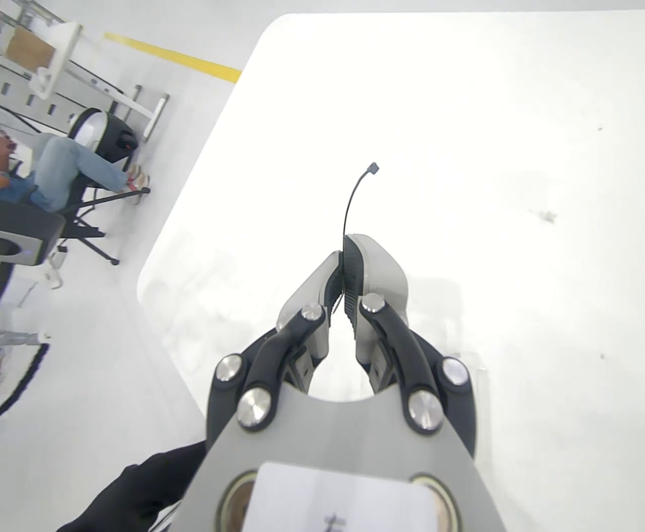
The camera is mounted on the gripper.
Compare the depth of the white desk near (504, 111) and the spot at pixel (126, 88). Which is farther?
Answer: The spot at pixel (126, 88)
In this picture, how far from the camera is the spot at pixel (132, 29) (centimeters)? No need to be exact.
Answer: About 277 cm
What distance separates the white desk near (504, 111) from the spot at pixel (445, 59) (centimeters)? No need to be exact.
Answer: About 9 cm
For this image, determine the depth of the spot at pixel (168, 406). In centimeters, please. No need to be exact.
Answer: About 130 cm
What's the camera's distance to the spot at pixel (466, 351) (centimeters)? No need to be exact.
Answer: About 19 cm
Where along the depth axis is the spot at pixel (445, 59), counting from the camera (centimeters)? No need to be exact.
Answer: About 25 cm
